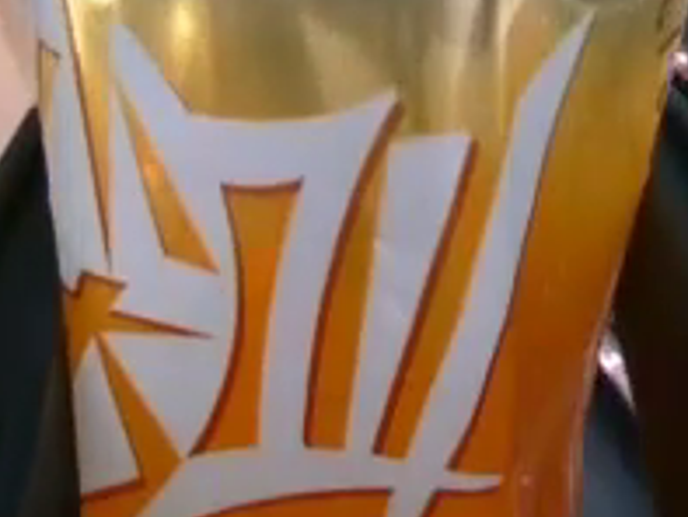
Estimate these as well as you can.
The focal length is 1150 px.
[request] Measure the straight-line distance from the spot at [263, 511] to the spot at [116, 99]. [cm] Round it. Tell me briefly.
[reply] It comes to 3 centimetres.
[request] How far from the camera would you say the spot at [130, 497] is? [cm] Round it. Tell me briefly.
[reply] Looks like 9 centimetres.
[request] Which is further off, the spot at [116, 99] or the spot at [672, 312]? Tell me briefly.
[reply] The spot at [672, 312] is the more distant one.
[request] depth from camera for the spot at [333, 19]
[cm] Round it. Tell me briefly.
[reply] Around 7 centimetres.
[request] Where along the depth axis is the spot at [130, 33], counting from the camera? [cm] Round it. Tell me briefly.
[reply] About 8 centimetres from the camera.
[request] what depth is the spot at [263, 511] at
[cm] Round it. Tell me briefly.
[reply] 9 centimetres, roughly.
